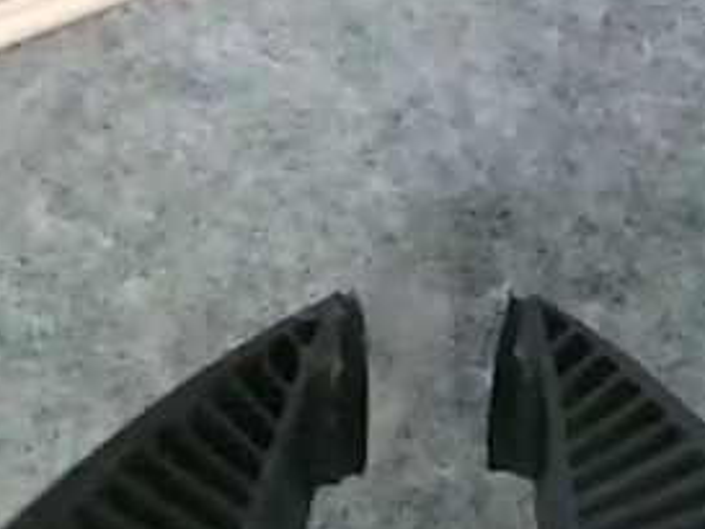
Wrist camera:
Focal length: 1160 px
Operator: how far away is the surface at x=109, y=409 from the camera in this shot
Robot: 165 millimetres
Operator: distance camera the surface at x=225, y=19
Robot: 176 millimetres
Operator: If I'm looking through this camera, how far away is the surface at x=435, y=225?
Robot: 170 millimetres
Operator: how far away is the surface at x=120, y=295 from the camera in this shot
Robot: 168 millimetres
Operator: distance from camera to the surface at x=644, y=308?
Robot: 169 millimetres
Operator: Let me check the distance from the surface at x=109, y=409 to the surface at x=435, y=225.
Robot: 52 millimetres
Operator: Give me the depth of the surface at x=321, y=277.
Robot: 169 millimetres
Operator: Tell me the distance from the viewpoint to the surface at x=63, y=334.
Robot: 167 millimetres
